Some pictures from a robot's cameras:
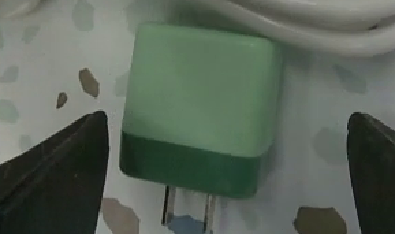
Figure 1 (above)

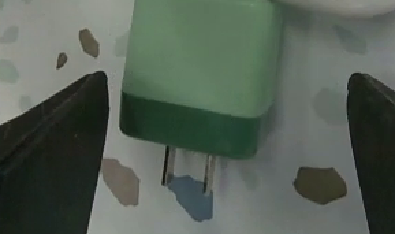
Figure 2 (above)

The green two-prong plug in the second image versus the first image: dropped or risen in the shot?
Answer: risen
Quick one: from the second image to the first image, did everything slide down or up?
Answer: down
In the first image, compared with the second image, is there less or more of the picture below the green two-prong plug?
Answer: less
